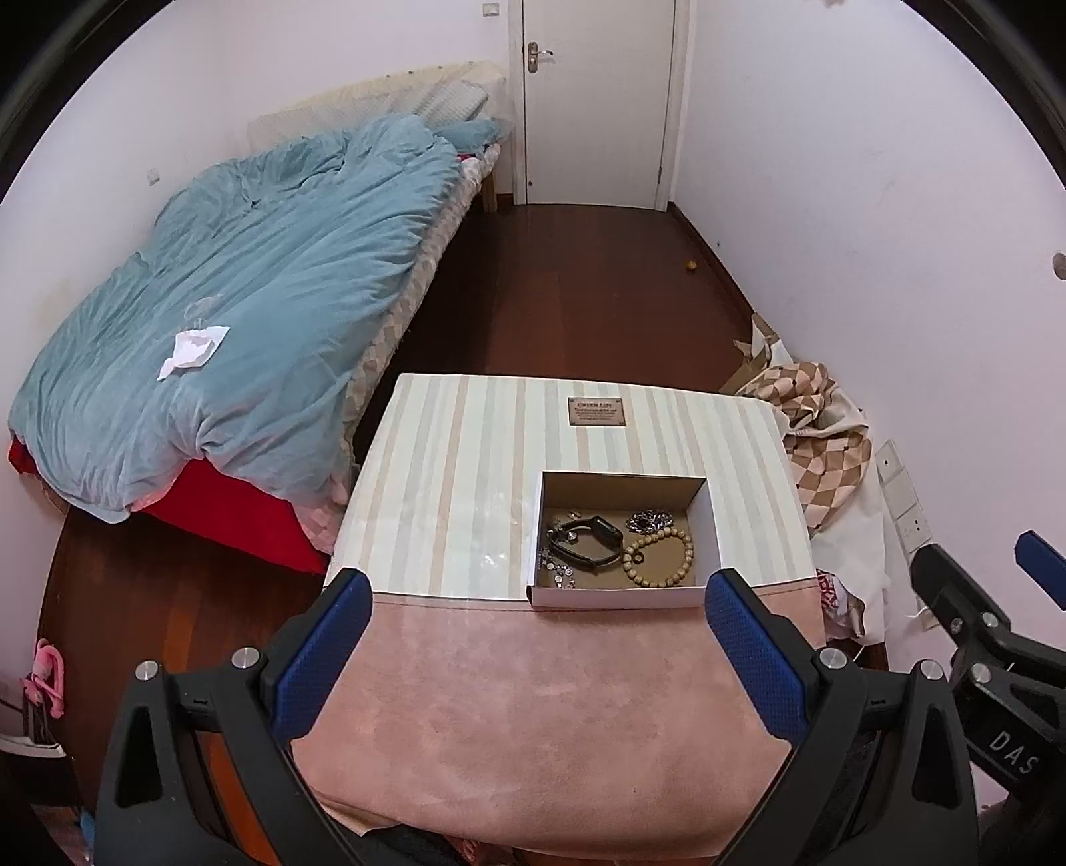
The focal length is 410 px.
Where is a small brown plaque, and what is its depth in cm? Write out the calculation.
Location: (586, 410)
Endpoints: (568, 411), (623, 412)
Span in the image = √((623 - 568)² + (412 - 411)²) = 55 px
Real span ≈ 7.4 cm
Depth = focal length · real span / span in the image = 410 · 7.4 / 55 = 55.2 cm
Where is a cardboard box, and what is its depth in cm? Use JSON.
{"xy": [612, 497], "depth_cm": 43.1}
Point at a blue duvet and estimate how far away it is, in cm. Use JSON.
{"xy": [298, 242], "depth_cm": 65.0}
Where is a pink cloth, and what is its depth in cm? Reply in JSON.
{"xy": [601, 735], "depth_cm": 31.1}
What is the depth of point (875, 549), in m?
0.649
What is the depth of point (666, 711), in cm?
32.2
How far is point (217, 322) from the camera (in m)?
0.431
